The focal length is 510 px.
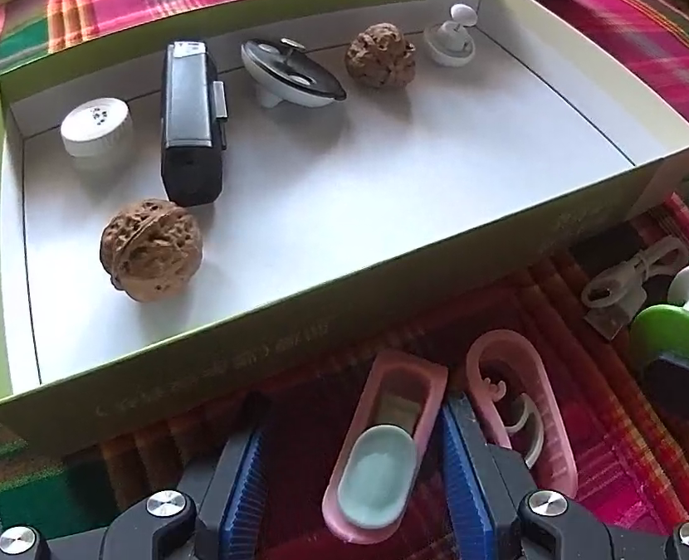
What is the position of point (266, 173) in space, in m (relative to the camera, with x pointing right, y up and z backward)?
(-0.027, 0.037, -0.174)

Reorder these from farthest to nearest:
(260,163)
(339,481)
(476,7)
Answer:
(476,7), (260,163), (339,481)

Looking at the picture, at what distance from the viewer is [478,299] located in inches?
5.93

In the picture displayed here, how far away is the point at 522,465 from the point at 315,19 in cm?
19.9

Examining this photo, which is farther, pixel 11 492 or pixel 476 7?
pixel 476 7

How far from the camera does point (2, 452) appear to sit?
0.372 ft

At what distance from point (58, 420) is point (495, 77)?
0.221 metres

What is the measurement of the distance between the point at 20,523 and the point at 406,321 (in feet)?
0.402

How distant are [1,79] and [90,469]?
0.151 m

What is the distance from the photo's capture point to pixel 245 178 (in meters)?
0.172

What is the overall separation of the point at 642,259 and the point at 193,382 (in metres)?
0.146

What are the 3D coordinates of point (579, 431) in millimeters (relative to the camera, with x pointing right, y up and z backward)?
(66, -43, -128)

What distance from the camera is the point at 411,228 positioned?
0.537ft

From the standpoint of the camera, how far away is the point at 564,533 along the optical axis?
68 millimetres

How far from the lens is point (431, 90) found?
21.0cm

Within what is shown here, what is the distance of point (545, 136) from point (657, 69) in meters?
0.142

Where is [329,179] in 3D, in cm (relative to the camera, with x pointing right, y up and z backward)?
(-0.5, 3.5, -17.4)

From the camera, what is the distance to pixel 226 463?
92 millimetres

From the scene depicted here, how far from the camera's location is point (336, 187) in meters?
0.173

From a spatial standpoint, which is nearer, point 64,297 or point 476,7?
point 64,297

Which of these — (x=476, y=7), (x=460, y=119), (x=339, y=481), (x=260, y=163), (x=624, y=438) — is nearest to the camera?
(x=339, y=481)

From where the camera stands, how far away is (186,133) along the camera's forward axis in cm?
14.6

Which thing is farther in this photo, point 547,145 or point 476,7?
point 476,7
